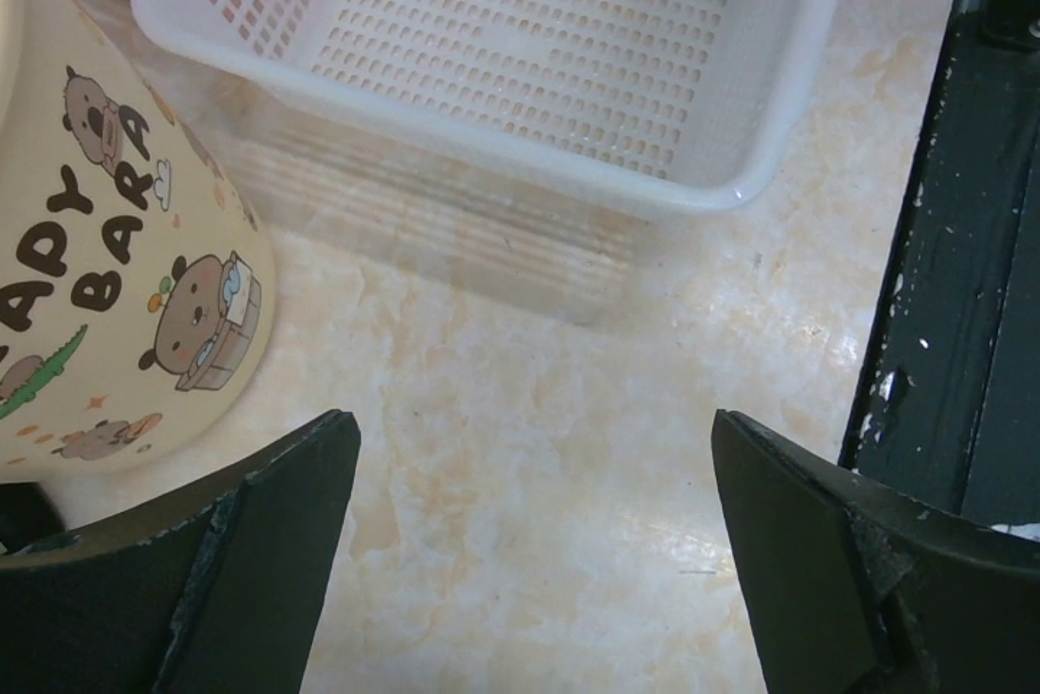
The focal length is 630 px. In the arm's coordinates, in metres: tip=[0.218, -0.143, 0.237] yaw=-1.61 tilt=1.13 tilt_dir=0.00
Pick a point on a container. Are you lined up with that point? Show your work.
Container: pixel (94, 263)
Spot straight below the gripper: (560, 478)
Error right in the picture ≈ -0.161 m
Error up in the picture ≈ 0.064 m
Picture right, in the arm's axes = (cos(yaw), sin(yaw)) = (cos(-1.61), sin(-1.61)) = (-0.039, -0.999)
Picture up, in the arm's axes = (-sin(yaw), cos(yaw)) = (0.999, -0.039)
Move = error right × picture right + error up × picture up = -0.161 × (-0.039, -0.999) + 0.064 × (0.999, -0.039) = (0.070, 0.158) m
Goal = tip + move = (0.218, -0.143) + (0.070, 0.158) = (0.288, 0.015) m
Distance to move = √(0.070² + 0.158²) = 0.173 m
Lined up (within 0.02 m)? 0.173 ≥ 0.02, so no
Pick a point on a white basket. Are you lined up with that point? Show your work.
White basket: pixel (626, 101)
Spot straight below the gripper: (560, 478)
Error right in the picture ≈ 0.045 m
Error up in the picture ≈ 0.249 m
Picture right, in the arm's axes = (cos(yaw), sin(yaw)) = (cos(-1.61), sin(-1.61)) = (-0.039, -0.999)
Picture up, in the arm's axes = (-sin(yaw), cos(yaw)) = (0.999, -0.039)
Move = error right × picture right + error up × picture up = 0.045 × (-0.039, -0.999) + 0.249 × (0.999, -0.039) = (0.247, -0.055) m
Goal = tip + move = (0.218, -0.143) + (0.247, -0.055) = (0.465, -0.198) m
Distance to move = √(0.247² + (-0.055)²) = 0.253 m
Lined up (within 0.02 m)? 0.253 ≥ 0.02, so no
